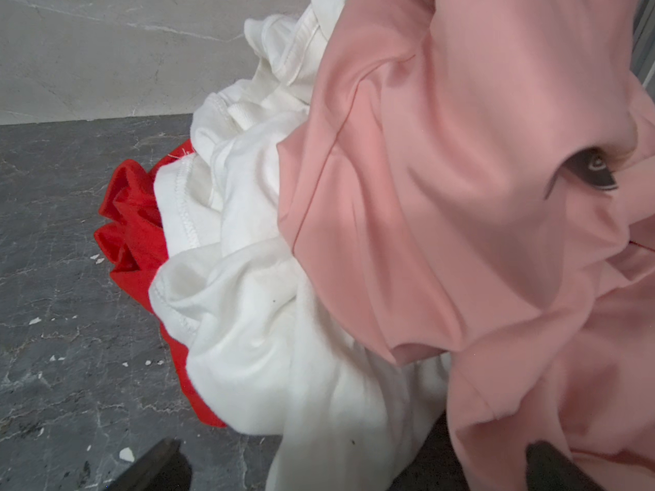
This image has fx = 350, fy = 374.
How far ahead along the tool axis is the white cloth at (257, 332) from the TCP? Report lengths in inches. 1.9
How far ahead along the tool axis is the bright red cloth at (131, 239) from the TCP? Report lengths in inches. 4.7
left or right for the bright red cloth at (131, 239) left
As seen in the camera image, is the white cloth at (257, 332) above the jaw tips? yes
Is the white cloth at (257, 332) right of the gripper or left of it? left
